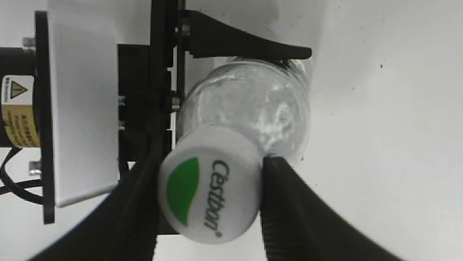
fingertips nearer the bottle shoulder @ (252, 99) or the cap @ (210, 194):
cap
